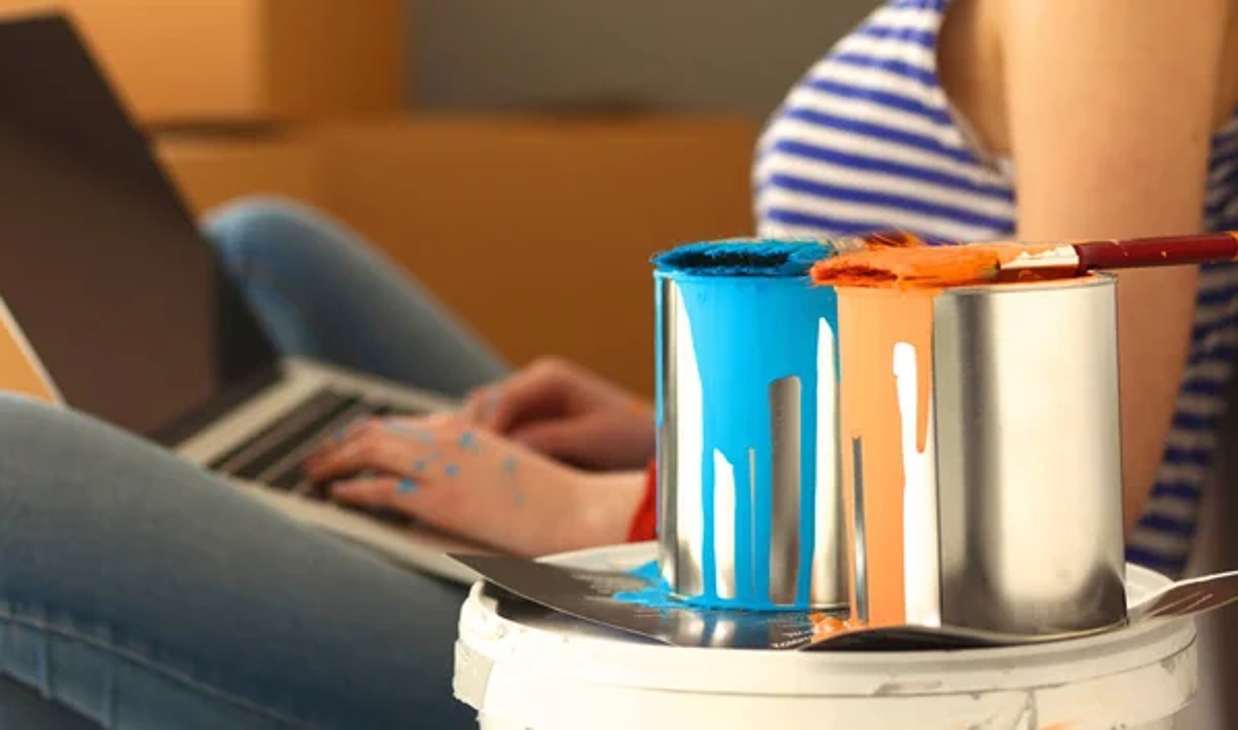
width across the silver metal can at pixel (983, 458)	9.0 cm
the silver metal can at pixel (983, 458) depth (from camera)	86.6 cm
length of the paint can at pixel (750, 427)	13.0 cm
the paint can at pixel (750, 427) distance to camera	92.3 cm
